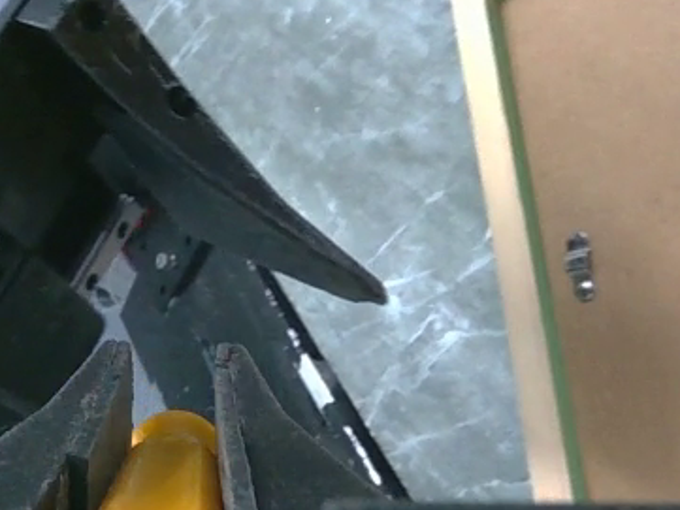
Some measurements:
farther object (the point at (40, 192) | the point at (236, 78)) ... The point at (236, 78).
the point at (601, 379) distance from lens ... 0.278 m.
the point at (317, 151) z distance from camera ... 0.412 m.
